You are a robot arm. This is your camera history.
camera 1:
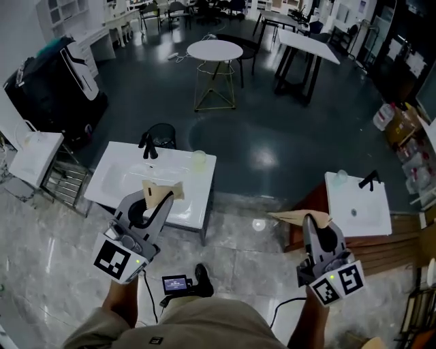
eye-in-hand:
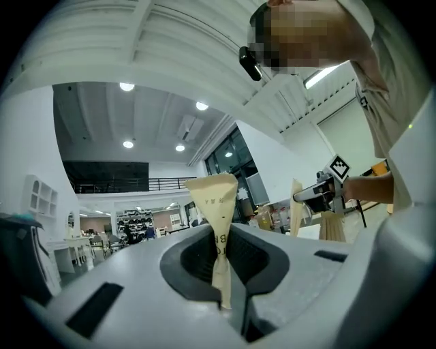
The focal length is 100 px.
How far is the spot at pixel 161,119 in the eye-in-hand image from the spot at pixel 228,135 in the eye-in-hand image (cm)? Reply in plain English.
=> Somewhere around 392cm.
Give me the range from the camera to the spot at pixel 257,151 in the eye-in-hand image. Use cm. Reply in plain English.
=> Depth: 383cm.
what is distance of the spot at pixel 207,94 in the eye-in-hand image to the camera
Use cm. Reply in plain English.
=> 116cm from the camera.
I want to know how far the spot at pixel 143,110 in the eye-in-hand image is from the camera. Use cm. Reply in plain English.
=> Approximately 409cm.
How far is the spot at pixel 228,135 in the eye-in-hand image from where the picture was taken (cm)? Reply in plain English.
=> 549cm from the camera.
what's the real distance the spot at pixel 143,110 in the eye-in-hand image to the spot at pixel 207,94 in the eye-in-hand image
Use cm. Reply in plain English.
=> ~525cm
